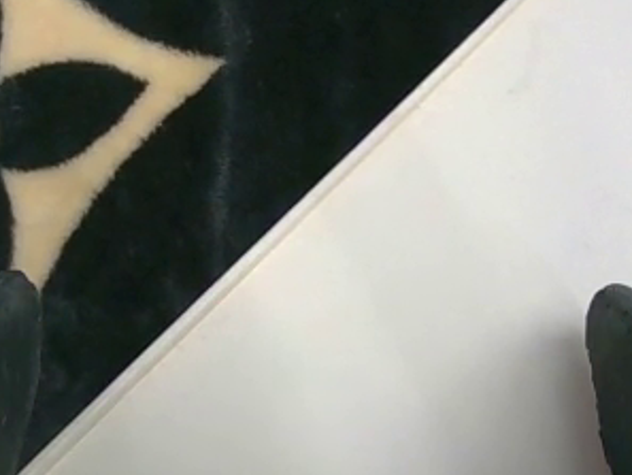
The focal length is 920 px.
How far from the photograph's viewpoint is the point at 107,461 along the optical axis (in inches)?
5.79

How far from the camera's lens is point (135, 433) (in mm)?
150

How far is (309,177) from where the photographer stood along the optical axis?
0.958ft

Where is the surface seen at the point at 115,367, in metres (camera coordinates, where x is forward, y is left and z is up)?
(0.301, 0.065, -0.042)

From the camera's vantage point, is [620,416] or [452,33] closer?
[620,416]

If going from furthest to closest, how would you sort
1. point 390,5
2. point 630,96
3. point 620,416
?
1. point 390,5
2. point 630,96
3. point 620,416

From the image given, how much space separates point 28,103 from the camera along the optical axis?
27.1 cm

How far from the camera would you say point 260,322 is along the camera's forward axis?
16.2 cm

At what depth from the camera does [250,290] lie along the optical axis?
0.546ft

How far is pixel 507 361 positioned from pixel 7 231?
174 mm

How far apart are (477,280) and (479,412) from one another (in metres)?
0.026

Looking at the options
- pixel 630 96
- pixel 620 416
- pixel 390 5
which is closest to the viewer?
pixel 620 416

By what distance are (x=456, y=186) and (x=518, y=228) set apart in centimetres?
1.5

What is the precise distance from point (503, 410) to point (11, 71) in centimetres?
18.7

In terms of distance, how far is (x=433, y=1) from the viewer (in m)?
0.294

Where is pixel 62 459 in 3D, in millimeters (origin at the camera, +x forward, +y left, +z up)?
(148, 40, -35)

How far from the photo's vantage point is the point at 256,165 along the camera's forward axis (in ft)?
0.943

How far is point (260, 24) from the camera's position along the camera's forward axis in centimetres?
28.0

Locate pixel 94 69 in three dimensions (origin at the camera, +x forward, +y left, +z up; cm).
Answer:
(27.5, 6.6, 5.1)

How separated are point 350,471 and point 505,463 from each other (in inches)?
0.94

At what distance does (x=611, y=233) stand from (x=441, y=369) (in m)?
0.043
